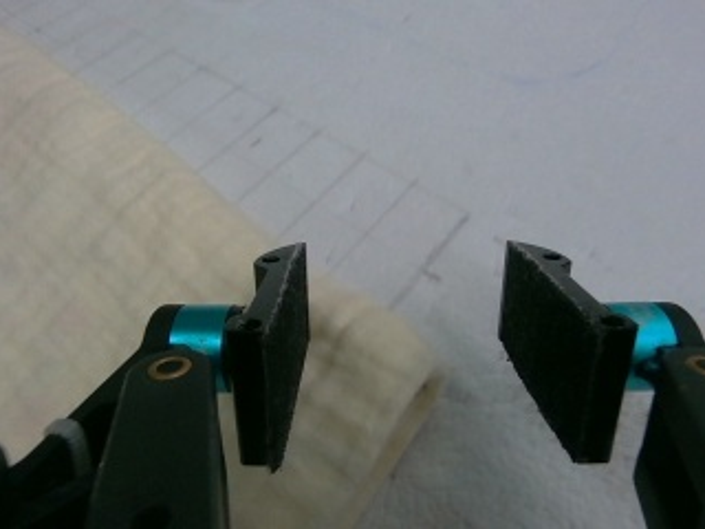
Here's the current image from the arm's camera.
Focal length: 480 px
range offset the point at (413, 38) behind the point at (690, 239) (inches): 2.1
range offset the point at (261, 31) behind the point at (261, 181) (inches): 1.7
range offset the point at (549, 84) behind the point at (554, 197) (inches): 1.1
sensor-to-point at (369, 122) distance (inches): 6.4
